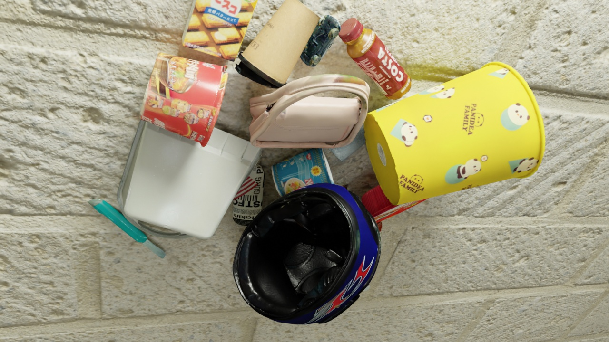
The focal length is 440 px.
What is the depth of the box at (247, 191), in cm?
90.7
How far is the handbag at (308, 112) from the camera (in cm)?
71.5
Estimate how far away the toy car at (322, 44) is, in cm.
73.9
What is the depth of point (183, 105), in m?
0.64
